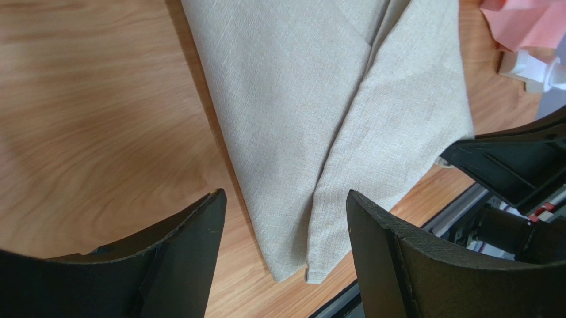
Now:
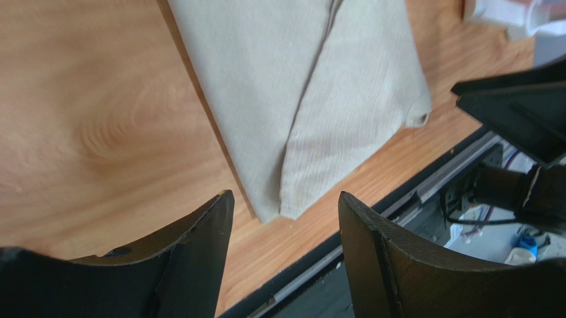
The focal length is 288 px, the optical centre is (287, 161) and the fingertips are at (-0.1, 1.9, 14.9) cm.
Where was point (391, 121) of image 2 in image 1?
[422, 166]
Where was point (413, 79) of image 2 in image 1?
[458, 121]
